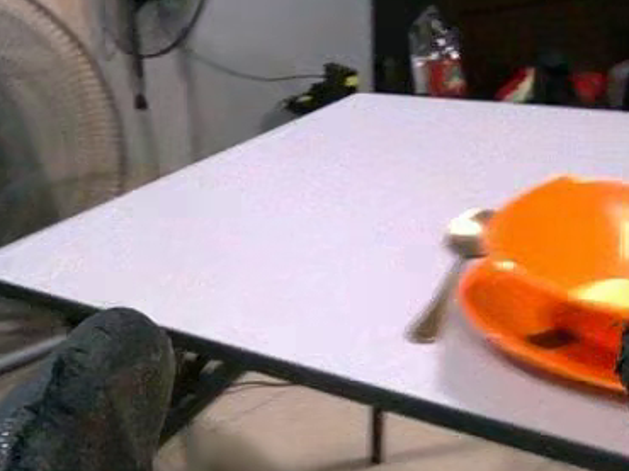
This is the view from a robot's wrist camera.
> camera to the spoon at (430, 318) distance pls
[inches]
17.4 inches
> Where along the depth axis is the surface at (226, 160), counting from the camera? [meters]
0.781 meters
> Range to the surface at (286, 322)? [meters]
0.455 meters
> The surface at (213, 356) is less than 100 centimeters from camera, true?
Yes
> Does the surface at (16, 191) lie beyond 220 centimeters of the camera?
No
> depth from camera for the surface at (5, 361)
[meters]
0.920 meters
